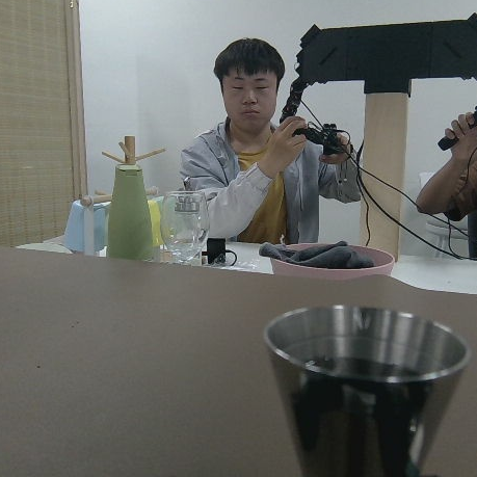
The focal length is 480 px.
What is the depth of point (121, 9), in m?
2.616
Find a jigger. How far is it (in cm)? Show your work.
Pixel: (346, 425)
Opposite edges: (280, 391), (453, 391)
Span in the image = 453 - 280 = 173 px
Real span ≈ 3.7 cm
Depth = focal length × real span / span in the image = 480 × 3.7 / 173 = 10.3 cm
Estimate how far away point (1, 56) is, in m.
1.659
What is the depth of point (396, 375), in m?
0.129
